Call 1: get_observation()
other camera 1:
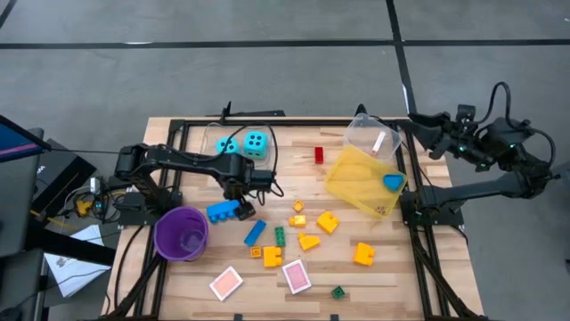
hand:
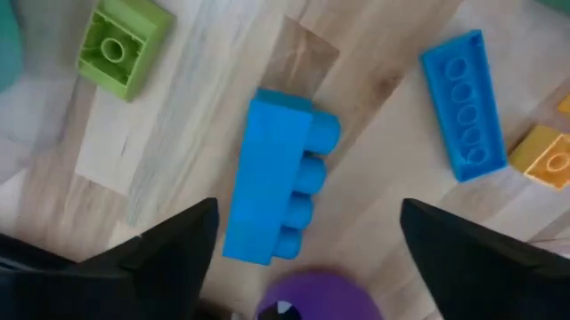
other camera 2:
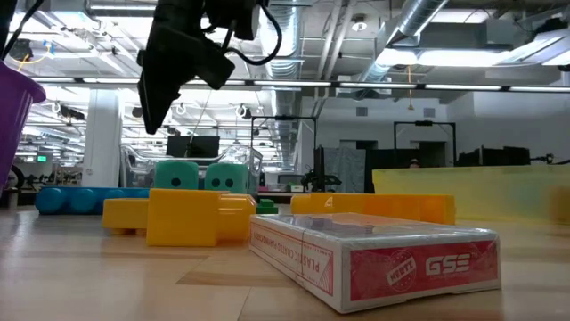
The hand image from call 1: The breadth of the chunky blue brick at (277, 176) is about 57 millimeters.
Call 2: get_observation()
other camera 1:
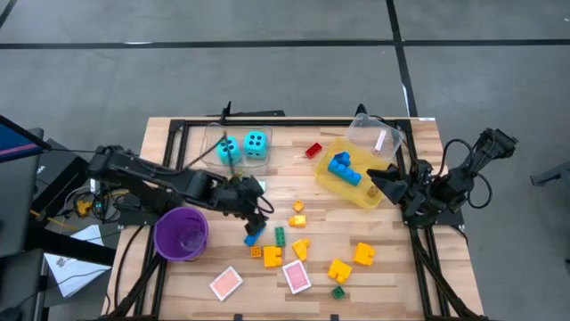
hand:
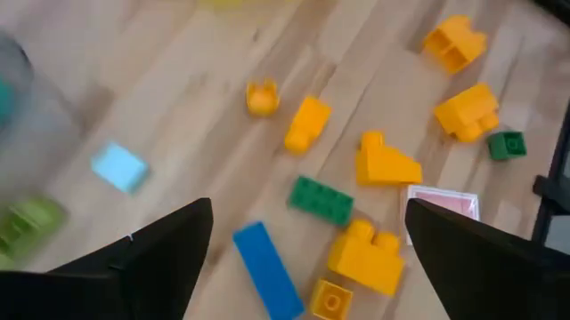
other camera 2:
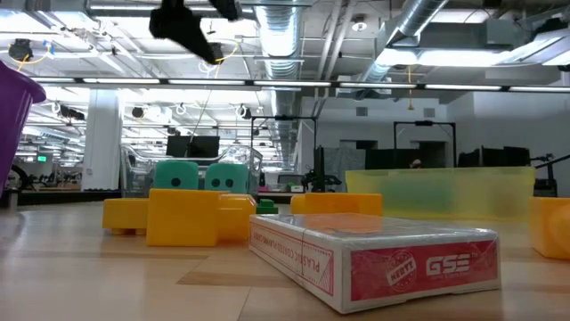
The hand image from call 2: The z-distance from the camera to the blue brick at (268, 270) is 278 millimeters.
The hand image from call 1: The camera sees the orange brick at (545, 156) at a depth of 184 millimeters.
